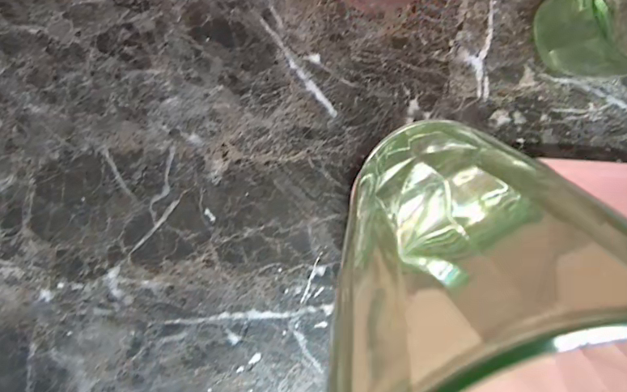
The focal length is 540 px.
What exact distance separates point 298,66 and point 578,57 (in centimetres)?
18.9

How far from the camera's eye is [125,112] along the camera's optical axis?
370mm

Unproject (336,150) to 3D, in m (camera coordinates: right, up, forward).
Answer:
(0.016, 0.033, 0.388)

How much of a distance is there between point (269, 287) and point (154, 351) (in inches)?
3.33

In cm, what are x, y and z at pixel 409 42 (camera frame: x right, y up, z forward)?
(7.0, 10.7, 39.0)

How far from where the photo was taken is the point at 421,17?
39.0 centimetres

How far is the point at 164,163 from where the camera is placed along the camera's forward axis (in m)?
0.375

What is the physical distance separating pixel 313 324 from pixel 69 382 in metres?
0.162

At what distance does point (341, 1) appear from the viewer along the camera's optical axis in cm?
38.2

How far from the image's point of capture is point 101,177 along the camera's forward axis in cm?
37.1

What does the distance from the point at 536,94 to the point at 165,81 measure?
27.2cm

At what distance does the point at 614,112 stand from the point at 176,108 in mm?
328

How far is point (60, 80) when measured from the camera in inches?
14.35

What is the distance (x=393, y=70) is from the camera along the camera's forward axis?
15.33 inches

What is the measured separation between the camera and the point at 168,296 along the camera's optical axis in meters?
0.380

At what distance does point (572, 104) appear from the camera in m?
0.407

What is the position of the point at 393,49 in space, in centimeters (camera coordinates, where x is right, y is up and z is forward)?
(5.8, 10.2, 38.8)

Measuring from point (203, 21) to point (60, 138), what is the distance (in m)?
0.120
